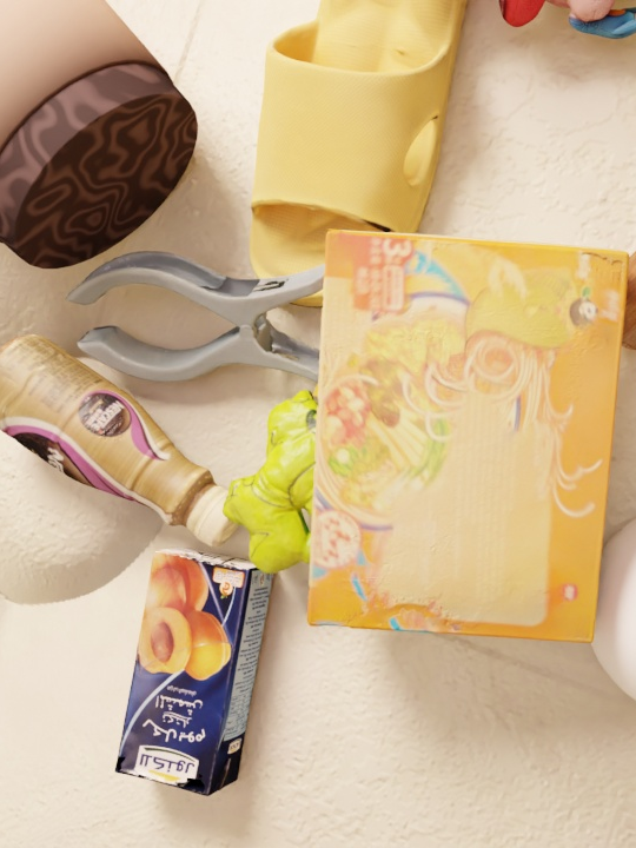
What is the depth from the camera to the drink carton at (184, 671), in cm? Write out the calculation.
Edges: (213, 555), (172, 786)
True span across the view ≈ 13.4 cm
Span in the image = √((213 - 172)² + (786 - 555)²) = 235 px
Focal length ≈ 1080 px
Depth = focal length × true span / span in the image = 1080 × 13.4 / 235 = 61.6 cm
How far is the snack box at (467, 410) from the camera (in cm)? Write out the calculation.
Edges: (462, 238), (462, 634)
True span across the view ≈ 20.3 cm
Span in the image = 634 - 238 = 396 px
Depth = focal length × true span / span in the image = 1080 × 20.3 / 396 = 55.4 cm
